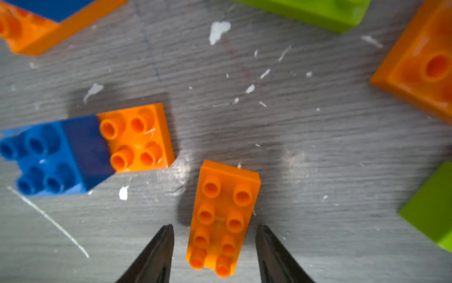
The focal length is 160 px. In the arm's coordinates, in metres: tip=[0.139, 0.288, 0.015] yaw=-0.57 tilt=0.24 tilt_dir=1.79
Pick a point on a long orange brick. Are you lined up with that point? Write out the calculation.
Long orange brick: pixel (225, 215)
Going straight down, the gripper lands at: (220, 232)
Offset right in the picture ≈ 0.003 m
Offset up in the picture ≈ 0.017 m
Picture right, in the arm's axes = (cos(yaw), sin(yaw)) = (cos(-0.57), sin(-0.57)) = (0.842, -0.540)
Picture up, in the arm's axes = (-sin(yaw), cos(yaw)) = (0.540, 0.842)
Move = offset right × picture right + offset up × picture up = 0.003 × (0.842, -0.540) + 0.017 × (0.540, 0.842) = (0.012, 0.013) m
New position = tip + move = (0.139, 0.288) + (0.012, 0.013) = (0.151, 0.301) m
Length of the move = √(0.012² + 0.013²) = 0.018 m
Lined up (within 0.02 m)? 0.018 < 0.02, so yes
